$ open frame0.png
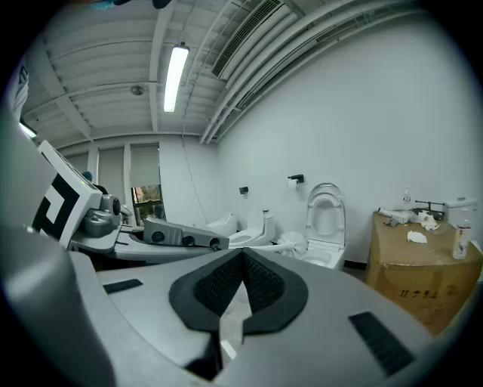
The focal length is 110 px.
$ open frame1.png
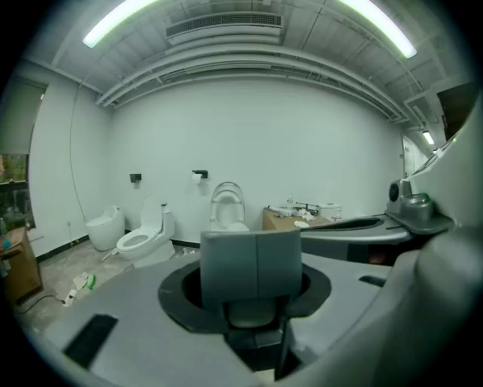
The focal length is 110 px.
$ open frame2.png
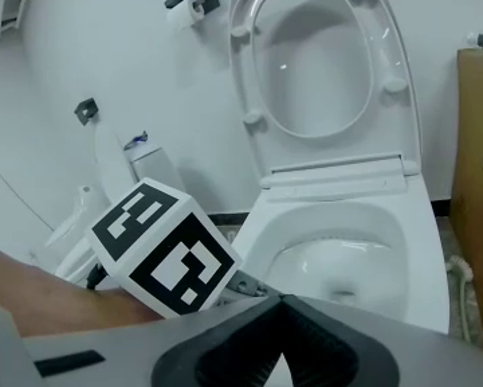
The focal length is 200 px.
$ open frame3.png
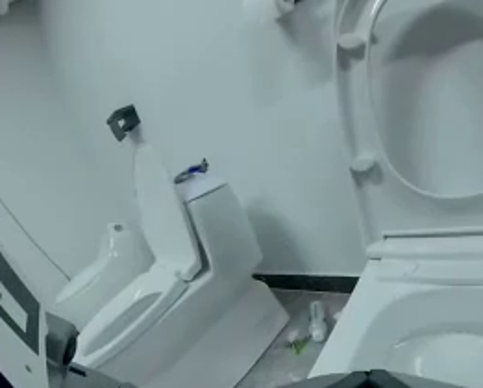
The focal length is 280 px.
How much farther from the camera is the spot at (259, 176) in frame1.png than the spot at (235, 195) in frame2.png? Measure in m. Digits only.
0.27

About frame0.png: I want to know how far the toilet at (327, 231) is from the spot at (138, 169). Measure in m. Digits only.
3.52

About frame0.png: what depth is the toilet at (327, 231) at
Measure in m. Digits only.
0.87

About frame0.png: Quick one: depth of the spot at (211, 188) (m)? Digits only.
3.00

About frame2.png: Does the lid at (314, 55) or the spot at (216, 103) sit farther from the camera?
spot at (216, 103)

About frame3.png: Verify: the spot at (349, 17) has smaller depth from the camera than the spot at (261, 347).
Yep.

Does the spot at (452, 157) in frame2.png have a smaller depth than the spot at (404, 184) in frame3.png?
Nope.

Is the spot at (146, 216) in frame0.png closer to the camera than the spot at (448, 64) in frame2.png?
Nope.

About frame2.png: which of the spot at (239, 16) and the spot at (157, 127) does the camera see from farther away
spot at (157, 127)

